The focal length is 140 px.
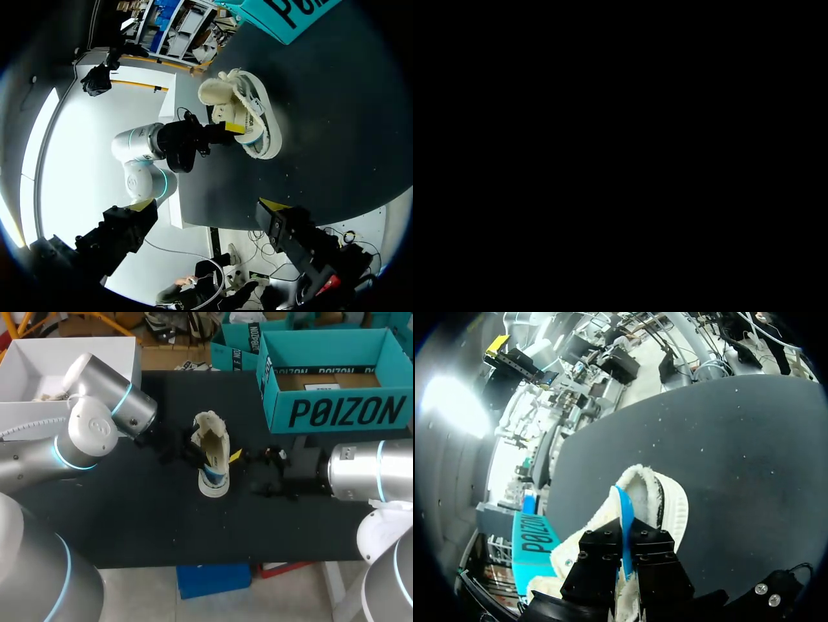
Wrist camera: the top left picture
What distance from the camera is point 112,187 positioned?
1.182 m

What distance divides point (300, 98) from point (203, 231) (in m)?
1.724

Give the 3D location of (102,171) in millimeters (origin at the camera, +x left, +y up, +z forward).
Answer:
(1161, -199, 1170)

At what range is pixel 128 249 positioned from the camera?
6.4cm

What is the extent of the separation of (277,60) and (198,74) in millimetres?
2092

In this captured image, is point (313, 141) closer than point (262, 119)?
Yes

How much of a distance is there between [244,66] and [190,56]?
8.081ft

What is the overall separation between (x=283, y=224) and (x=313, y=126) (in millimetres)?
210

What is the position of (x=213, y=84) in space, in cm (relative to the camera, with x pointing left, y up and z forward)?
(-1.1, 14.4, 26.1)

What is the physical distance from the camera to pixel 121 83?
3.708ft

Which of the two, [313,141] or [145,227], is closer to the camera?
[145,227]

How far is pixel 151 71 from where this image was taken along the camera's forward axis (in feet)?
5.868

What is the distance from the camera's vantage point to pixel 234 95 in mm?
292

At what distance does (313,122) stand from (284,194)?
0.487ft

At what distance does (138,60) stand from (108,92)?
32.37 inches

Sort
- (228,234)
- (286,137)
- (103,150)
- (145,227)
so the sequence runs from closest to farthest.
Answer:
(145,227), (286,137), (103,150), (228,234)

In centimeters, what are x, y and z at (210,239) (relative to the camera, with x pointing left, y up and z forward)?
(-3.7, -109.8, 149.6)

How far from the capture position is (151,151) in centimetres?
30.1

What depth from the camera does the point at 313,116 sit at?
0.603 ft

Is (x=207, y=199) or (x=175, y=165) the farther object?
(x=207, y=199)

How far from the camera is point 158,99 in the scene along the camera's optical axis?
1769mm

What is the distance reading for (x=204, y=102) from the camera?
0.292m

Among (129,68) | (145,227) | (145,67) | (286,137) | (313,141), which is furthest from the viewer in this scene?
(145,67)
